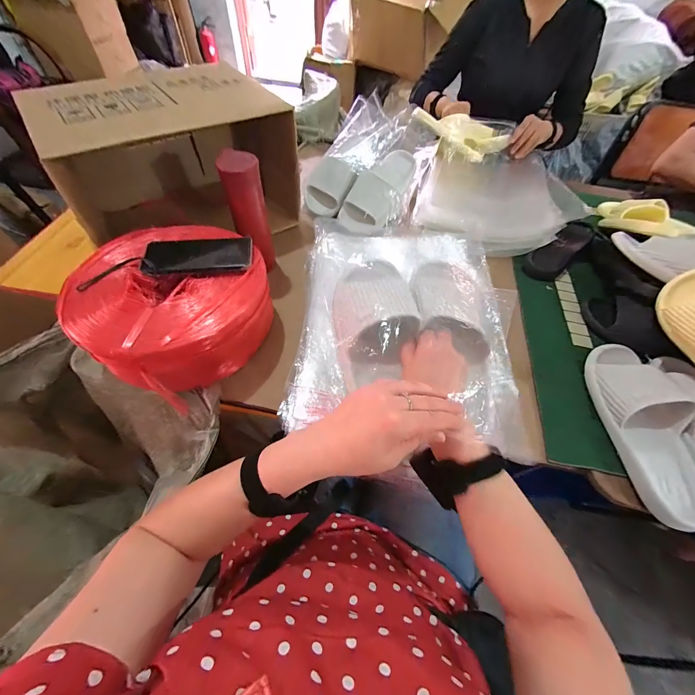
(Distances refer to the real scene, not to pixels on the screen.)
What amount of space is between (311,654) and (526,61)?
141.8 centimetres

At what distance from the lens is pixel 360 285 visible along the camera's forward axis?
1.441 feet

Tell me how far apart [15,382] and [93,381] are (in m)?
0.181

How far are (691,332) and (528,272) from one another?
311 mm

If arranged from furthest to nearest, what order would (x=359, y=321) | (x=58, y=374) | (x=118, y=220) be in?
1. (x=118, y=220)
2. (x=58, y=374)
3. (x=359, y=321)

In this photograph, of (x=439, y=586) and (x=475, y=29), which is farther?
(x=475, y=29)

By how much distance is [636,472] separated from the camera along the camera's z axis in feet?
1.494

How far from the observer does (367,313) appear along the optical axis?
0.394 m

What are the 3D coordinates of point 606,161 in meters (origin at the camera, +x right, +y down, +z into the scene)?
(1.219, -0.875, 1.432)

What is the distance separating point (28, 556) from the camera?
49.9cm

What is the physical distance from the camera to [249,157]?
1.673 feet

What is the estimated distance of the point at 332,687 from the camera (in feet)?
0.672

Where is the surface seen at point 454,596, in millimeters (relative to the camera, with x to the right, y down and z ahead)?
(155, 361, 442)

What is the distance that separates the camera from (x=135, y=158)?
2.223 ft

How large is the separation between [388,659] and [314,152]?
49.16 inches

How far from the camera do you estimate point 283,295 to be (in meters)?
0.632

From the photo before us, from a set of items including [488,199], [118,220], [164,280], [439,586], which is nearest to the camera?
[439,586]

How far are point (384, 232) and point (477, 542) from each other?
0.661 meters

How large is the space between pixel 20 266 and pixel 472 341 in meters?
0.934

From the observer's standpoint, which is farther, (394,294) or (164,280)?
(164,280)

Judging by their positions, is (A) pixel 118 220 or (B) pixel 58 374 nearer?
(B) pixel 58 374

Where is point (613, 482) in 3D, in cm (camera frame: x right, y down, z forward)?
(39.7, 20.2, 45.5)

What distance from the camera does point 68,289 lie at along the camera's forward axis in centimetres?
43.9
